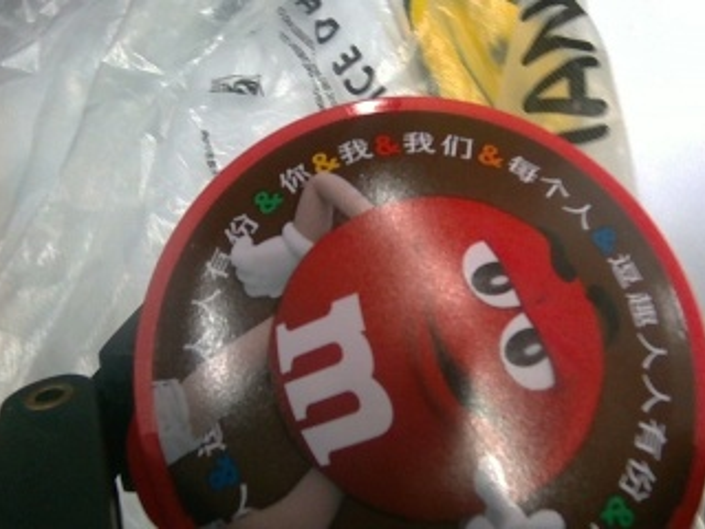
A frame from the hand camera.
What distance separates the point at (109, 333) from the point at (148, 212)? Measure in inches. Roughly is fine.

Measured point to point, the point at (109, 333) and the point at (148, 212) are 2 inches apart.

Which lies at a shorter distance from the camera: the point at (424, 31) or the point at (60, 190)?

Checking the point at (424, 31) against the point at (60, 190), the one with less depth is the point at (60, 190).

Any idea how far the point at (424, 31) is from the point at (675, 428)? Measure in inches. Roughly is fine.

The distance of the point at (424, 31) from the point at (675, 428) is about 8 inches.

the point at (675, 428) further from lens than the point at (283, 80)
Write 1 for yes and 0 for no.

0

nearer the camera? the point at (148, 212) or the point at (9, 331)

Comparing the point at (148, 212) with the point at (9, 331), the nearer to the camera is the point at (9, 331).

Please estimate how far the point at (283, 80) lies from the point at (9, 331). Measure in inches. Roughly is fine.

The actual distance between the point at (283, 80) and the point at (9, 331) is close to 5 inches.

